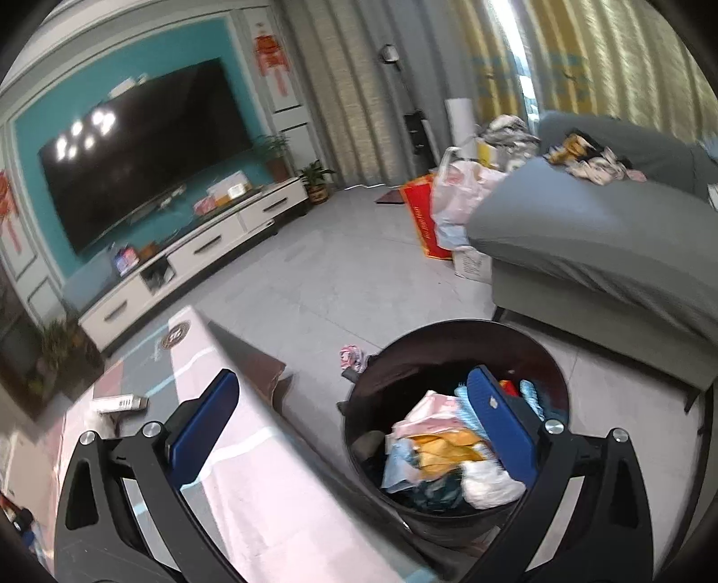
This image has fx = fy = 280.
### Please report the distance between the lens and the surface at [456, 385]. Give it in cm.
approx. 34.1 cm

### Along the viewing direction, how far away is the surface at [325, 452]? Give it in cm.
approx. 62.1 cm

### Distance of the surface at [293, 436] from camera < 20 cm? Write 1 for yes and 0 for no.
0

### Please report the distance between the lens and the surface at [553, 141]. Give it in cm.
approx. 79.4 cm

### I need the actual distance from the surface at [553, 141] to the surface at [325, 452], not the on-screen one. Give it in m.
approx. 1.375 m

